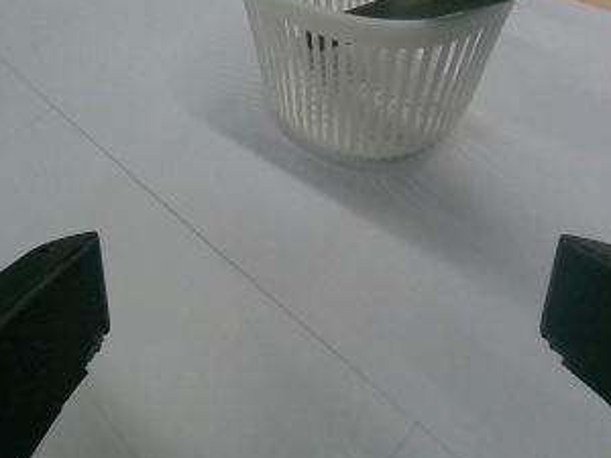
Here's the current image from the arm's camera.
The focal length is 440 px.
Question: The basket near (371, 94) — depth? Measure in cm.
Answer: 21.1 cm

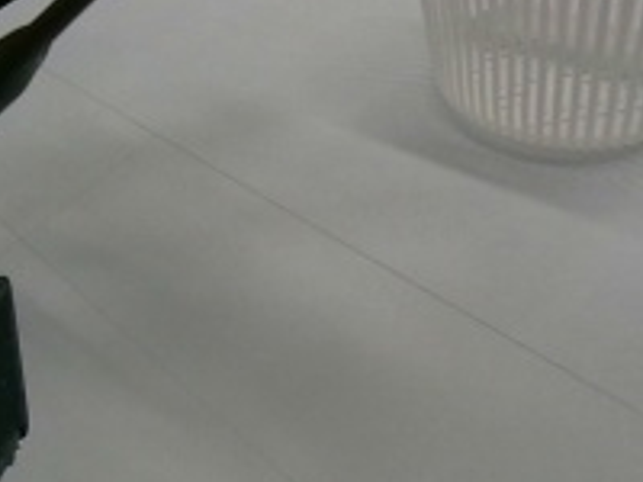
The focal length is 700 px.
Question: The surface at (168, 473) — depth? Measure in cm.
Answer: 25.2 cm

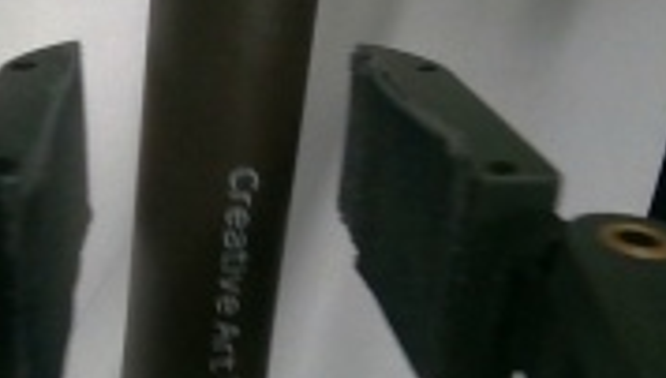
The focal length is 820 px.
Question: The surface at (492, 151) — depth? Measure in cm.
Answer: 9.3 cm

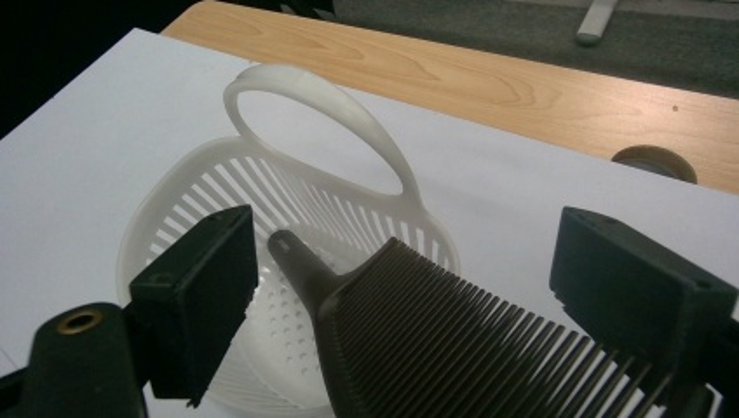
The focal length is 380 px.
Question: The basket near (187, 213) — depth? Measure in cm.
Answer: 19.4 cm

